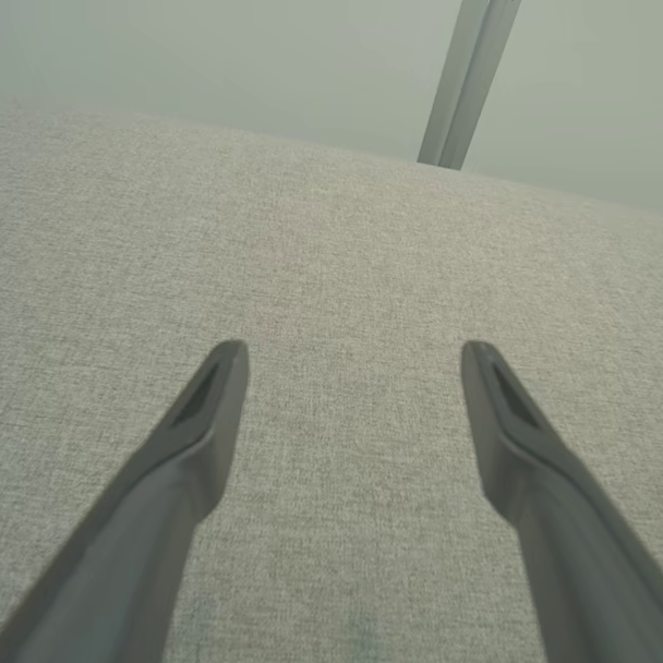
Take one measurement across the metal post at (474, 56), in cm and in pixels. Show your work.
Actual span ~ 7.3 cm
Opposite edges: (448, 47), (499, 65)
Span in pixels = sqrt((499 - 448)**2 + (65 - 47)**2) = 54 px
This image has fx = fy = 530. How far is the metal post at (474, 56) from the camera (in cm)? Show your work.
Distance from the camera = focal length * actual span / span in pixels = 530 * 7.3 / 54 = 71.6 cm
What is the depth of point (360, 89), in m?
0.690
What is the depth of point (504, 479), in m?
0.082
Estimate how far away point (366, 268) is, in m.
0.277
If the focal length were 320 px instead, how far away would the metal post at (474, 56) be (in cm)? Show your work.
Distance from the camera = focal length * actual span / span in pixels = 320 * 7.3 / 54 = 43.3 cm
